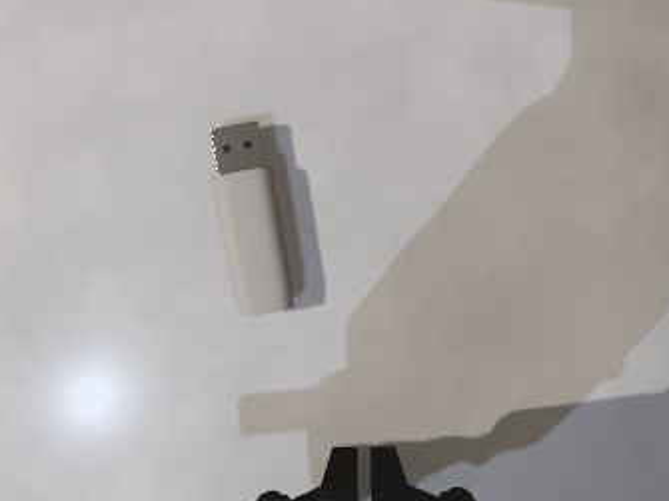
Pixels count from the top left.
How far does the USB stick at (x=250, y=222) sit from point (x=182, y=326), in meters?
0.036 m

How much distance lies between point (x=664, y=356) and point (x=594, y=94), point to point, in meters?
0.095 m

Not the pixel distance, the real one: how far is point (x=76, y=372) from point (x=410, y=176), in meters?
0.109 m

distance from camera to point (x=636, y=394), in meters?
0.155 m

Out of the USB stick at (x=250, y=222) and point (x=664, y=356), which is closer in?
the USB stick at (x=250, y=222)

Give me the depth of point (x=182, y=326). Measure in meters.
0.135 m

